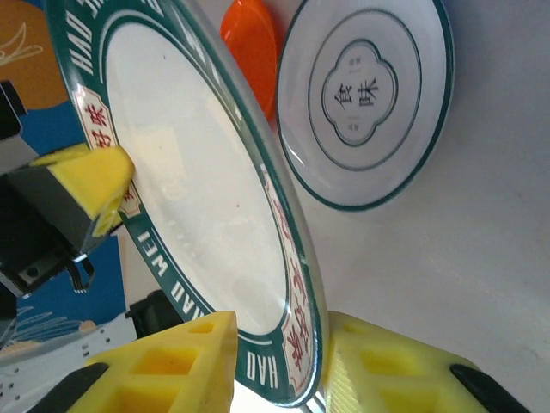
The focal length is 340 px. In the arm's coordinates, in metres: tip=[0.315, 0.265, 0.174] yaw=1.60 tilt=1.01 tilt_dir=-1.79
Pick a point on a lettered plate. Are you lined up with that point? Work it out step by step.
Lettered plate: at (212, 217)
Spot straight below the gripper: (532, 229)
Error right in the picture ≈ -0.063 m
Error up in the picture ≈ 0.015 m
Picture right, in the arm's axes = (cos(yaw), sin(yaw)) = (cos(1.60), sin(1.60)) = (-0.029, 1.000)
Picture up, in the arm's axes = (-sin(yaw), cos(yaw)) = (-1.000, -0.029)
Move = error right × picture right + error up × picture up = -0.063 × (-0.029, 1.000) + 0.015 × (-1.000, -0.029) = (-0.013, -0.063) m
Goal = tip + move = (0.315, 0.265) + (-0.013, -0.063) = (0.302, 0.202) m
Distance to move = √((-0.013)² + (-0.063)²) = 0.064 m
Lined up (within 0.02 m)? 0.064 ≥ 0.02, so no
